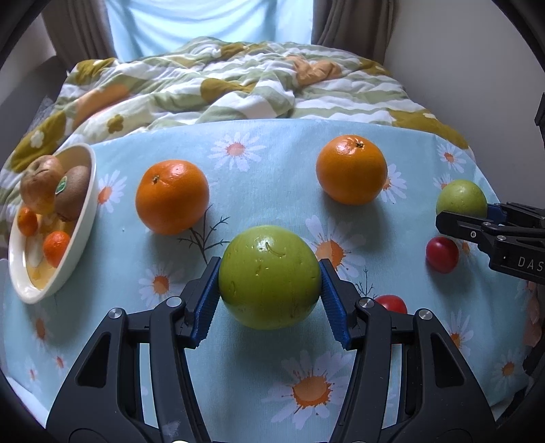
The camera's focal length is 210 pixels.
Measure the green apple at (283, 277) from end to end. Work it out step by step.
True size ~ 5.0 cm
Endpoints: (218, 277), (321, 277)
Size in the image = 321 - 218 = 103 px
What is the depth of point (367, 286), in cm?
13.6
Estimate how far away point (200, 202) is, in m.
0.140
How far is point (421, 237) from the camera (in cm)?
15.4
